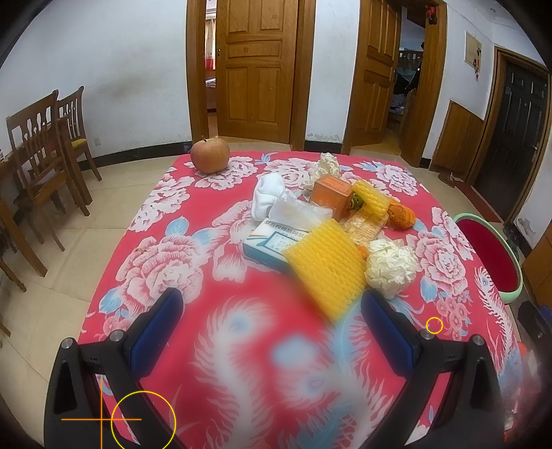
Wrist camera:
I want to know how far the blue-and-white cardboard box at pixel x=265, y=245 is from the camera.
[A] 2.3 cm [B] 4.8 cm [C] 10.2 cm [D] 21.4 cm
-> [D] 21.4 cm
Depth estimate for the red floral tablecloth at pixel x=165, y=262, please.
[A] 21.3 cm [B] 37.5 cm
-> [A] 21.3 cm
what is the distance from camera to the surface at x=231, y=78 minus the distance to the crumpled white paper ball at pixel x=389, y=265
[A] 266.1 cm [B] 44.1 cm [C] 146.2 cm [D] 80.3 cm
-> [C] 146.2 cm
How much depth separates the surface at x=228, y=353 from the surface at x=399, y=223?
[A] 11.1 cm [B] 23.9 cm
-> [A] 11.1 cm
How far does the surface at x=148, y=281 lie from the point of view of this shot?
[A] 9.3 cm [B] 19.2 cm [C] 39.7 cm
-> [B] 19.2 cm
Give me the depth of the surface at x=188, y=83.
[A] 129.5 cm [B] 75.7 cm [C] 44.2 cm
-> [A] 129.5 cm
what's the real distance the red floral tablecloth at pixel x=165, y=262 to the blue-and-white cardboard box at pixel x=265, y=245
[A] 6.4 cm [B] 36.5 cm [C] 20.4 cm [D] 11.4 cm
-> [D] 11.4 cm
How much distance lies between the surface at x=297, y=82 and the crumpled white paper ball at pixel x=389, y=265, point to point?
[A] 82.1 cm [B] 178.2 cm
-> [B] 178.2 cm
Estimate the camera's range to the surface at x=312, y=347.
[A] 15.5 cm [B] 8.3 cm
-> [A] 15.5 cm
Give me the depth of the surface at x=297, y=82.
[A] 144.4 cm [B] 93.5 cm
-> [A] 144.4 cm
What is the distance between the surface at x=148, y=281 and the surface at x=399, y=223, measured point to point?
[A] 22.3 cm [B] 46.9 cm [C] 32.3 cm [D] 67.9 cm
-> [C] 32.3 cm
